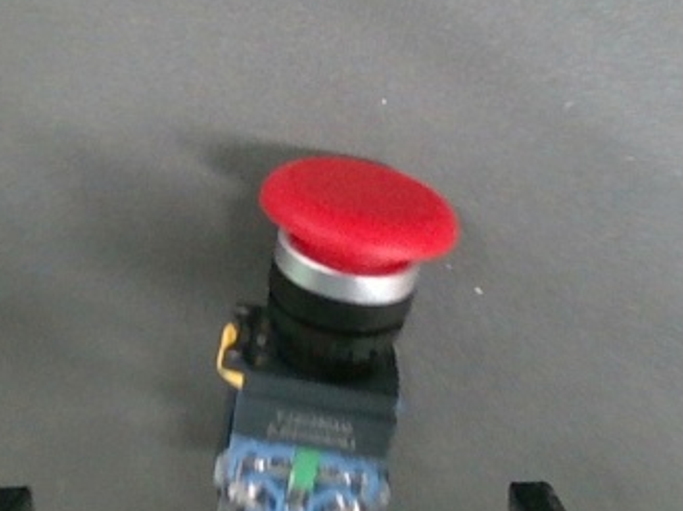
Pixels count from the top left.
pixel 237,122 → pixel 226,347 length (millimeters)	48
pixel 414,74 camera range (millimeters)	171
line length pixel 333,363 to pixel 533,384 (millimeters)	59
